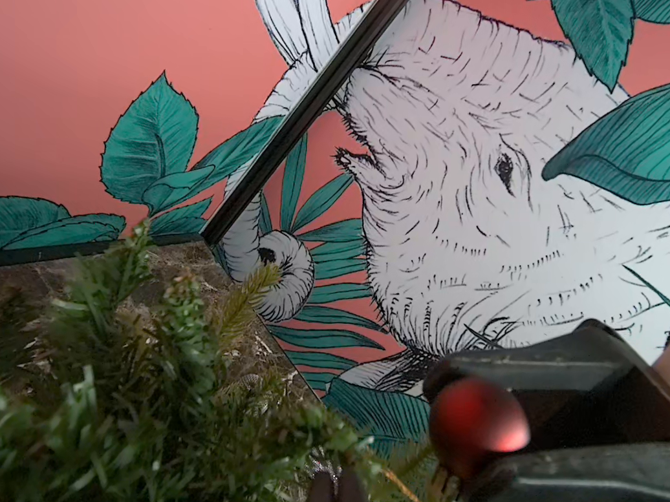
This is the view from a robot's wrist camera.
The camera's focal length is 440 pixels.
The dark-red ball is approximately 2.4 centimeters in width.
